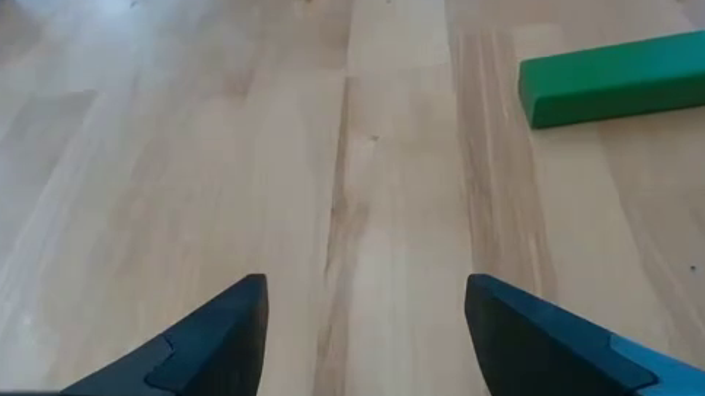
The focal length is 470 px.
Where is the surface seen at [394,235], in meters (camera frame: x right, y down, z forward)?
(0.014, 0.013, 0.161)

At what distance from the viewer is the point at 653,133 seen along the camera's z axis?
6.72 inches

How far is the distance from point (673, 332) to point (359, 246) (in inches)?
3.57

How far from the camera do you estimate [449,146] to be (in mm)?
183

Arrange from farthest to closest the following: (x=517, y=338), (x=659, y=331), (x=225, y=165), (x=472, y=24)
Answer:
(x=472, y=24)
(x=225, y=165)
(x=659, y=331)
(x=517, y=338)

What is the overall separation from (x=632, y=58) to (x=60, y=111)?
0.268 meters

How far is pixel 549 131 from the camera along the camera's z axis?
7.05 inches

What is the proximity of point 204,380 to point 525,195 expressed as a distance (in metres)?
0.128

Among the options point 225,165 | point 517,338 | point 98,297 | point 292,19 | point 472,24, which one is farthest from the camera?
point 292,19

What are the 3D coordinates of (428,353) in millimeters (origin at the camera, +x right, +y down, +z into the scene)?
(22, 44, 134)

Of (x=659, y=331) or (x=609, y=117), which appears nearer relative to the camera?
(x=659, y=331)

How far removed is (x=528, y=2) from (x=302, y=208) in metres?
0.152

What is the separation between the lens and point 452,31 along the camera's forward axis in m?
0.229

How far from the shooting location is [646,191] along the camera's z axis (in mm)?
156

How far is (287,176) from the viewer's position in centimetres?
18.7

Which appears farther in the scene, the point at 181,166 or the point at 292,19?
the point at 292,19

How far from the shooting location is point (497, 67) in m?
0.207

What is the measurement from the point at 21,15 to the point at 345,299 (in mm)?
354

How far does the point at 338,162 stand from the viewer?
0.187m

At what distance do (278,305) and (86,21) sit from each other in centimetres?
27.3

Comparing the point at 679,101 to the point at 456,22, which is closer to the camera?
the point at 679,101

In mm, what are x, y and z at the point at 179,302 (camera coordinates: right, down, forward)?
(-60, 36, 158)

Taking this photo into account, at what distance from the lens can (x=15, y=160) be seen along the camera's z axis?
227mm
